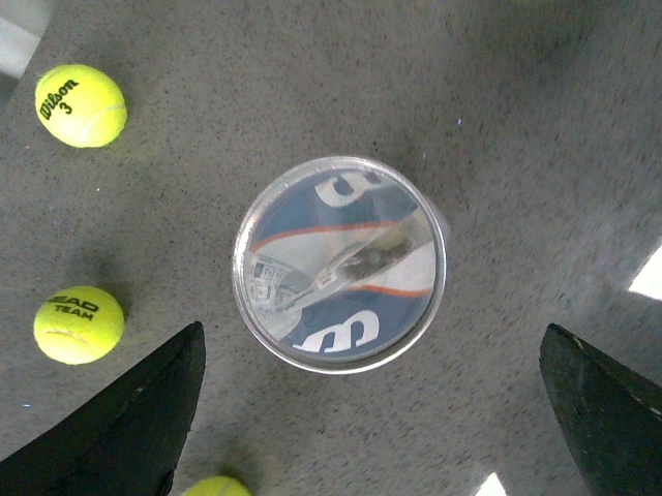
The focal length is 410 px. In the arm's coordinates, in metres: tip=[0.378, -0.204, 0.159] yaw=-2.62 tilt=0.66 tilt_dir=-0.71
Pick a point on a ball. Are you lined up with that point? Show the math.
Ball: pixel (79, 324)
Where the gripper would land if lowered vertically: (387, 326)
Offset right in the image ≈ -0.258 m
Offset up in the image ≈ -0.019 m
Image right, in the arm's axes = (cos(yaw), sin(yaw)) = (cos(-2.62), sin(-2.62)) = (-0.867, -0.498)
Image up, in the arm's axes = (-sin(yaw), cos(yaw)) = (0.498, -0.867)
Move = offset right × image right + offset up × image up = -0.258 × (-0.867, -0.498) + (-0.019) × (0.498, -0.867) = (0.214, 0.145) m
Target = tip + move = (0.378, -0.204) + (0.214, 0.145) = (0.592, -0.059) m
Distance to move = √(0.214² + 0.145²) = 0.258 m
Lined up (within 0.02 m)? 0.258 ≥ 0.02, so no
